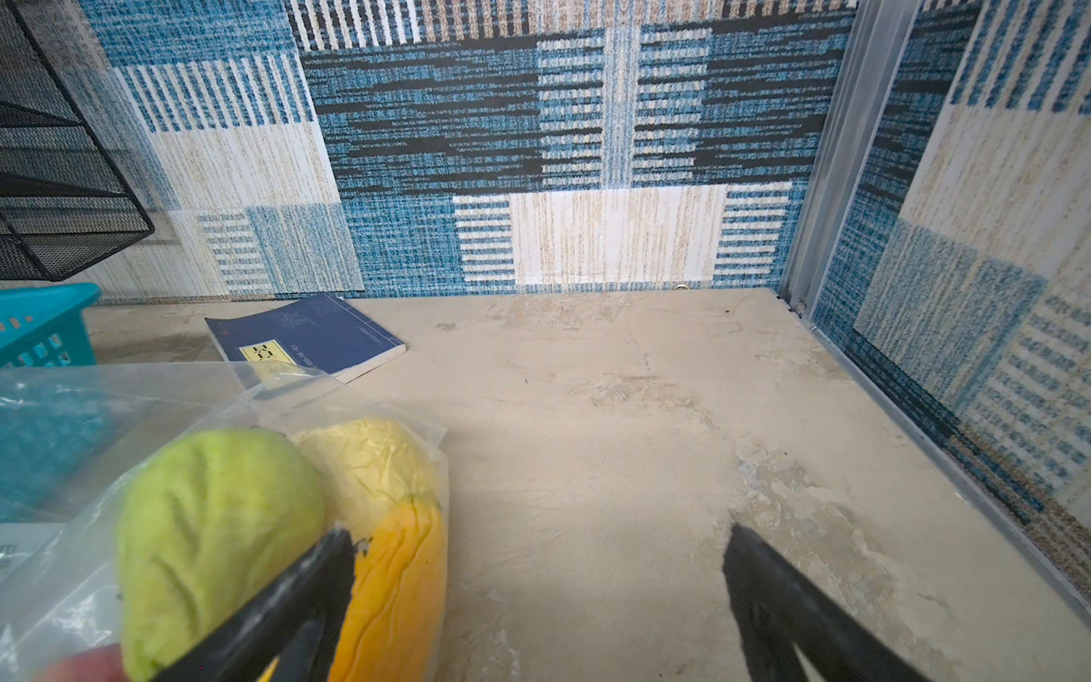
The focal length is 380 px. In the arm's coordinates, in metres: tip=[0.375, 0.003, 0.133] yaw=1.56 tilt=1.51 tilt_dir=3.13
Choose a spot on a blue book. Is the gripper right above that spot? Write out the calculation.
Blue book: pixel (316, 332)
Going straight down, the gripper lands: below the picture
Error right in the picture ≈ -0.235 m
Error up in the picture ≈ 0.294 m
Picture right, in the arm's axes = (cos(yaw), sin(yaw)) = (cos(1.56), sin(1.56)) = (0.011, 1.000)
Picture up, in the arm's axes = (-sin(yaw), cos(yaw)) = (-1.000, 0.011)
Move = error right × picture right + error up × picture up = -0.235 × (0.011, 1.000) + 0.294 × (-1.000, 0.011) = (-0.297, -0.232) m
Goal = tip + move = (0.375, 0.003) + (-0.297, -0.232) = (0.078, -0.229) m
Length of the move = √((-0.297)² + (-0.232)²) = 0.377 m
Lined up (within 0.02 m)? 0.377 ≥ 0.02, so no
